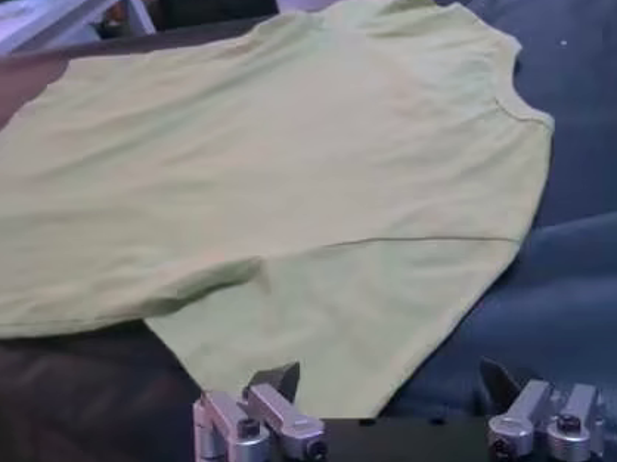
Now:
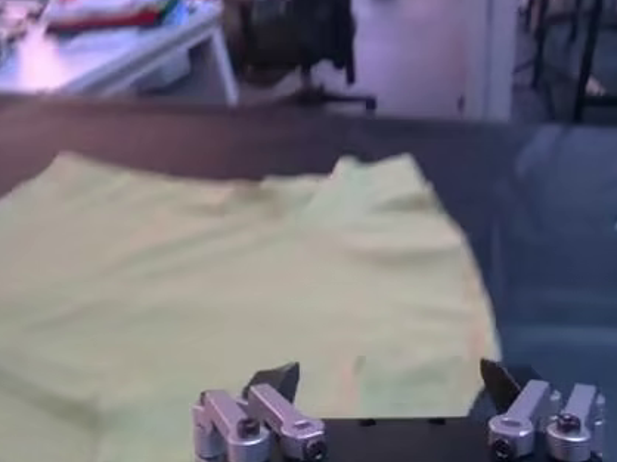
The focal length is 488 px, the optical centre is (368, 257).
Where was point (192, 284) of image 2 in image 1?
[173, 168]
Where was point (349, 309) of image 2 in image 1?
[334, 152]
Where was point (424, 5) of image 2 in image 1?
out of view
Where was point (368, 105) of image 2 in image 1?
hidden
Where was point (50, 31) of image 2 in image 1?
out of view
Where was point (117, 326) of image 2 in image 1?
[107, 215]
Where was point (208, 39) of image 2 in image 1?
out of view
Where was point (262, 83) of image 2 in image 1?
hidden
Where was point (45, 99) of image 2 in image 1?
out of view
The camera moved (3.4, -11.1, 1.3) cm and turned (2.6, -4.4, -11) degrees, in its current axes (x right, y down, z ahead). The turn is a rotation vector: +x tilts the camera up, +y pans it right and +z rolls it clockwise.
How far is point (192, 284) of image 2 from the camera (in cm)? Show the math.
Match in image 1: (173, 168)
Lens distortion: small
With the camera's turn undone = (173, 168) rotated by (-2.6, 4.4, 11) degrees = (234, 162)
Disparity in y = 162 - 284 = -122 px
Pixels from centre = 162 - 257 = -95 px
Depth = (focal length * move down - pixels from centre * move ahead) / disparity = (488 * (-11.1) - (-95) * 1.3) / (-122) = (-5416.8 - (-123.5)) / (-122) = -5293.3 / (-122) = 43.4 cm
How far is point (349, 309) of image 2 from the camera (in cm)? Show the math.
Match in image 1: (334, 152)
Lens distortion: small
With the camera's turn undone = (334, 152) rotated by (-2.6, 4.4, 11) degrees = (390, 174)
Disparity in y = 174 - 309 = -135 px
Pixels from centre = 174 - 257 = -83 px
Depth = (focal length * move down - pixels from centre * move ahead) / disparity = (488 * (-11.1) - (-83) * 1.3) / (-135) = (-5416.8 - (-107.9)) / (-135) = -5308.9 / (-135) = 39.3 cm
